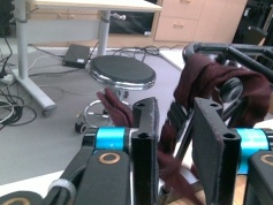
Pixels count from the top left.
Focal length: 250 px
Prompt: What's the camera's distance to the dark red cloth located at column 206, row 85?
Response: about 0.13 meters

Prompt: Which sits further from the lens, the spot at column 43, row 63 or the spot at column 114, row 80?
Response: the spot at column 43, row 63

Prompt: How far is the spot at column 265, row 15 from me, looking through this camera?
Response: about 3.49 meters

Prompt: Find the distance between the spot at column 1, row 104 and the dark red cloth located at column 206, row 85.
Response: about 1.54 meters

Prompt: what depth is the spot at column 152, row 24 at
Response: about 2.87 meters

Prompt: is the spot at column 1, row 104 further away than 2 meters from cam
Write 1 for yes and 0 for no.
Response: 0

